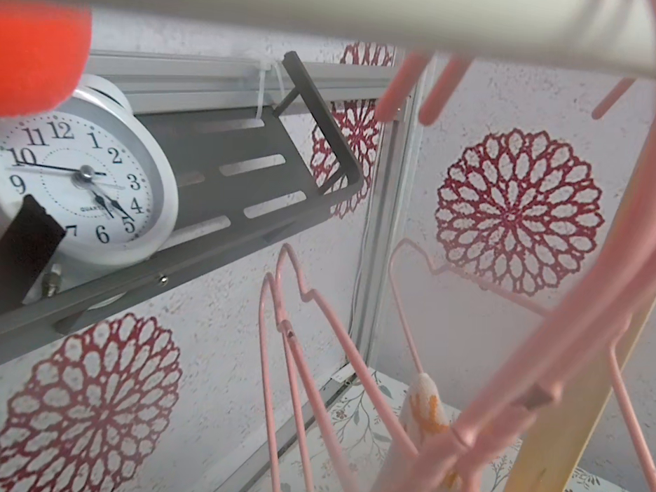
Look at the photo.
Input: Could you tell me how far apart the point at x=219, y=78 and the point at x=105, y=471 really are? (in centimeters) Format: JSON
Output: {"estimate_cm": 32.2}
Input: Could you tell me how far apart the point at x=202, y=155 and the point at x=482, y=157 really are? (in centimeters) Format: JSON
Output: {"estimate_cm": 43.0}
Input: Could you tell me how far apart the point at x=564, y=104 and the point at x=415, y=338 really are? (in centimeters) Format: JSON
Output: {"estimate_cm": 38.0}
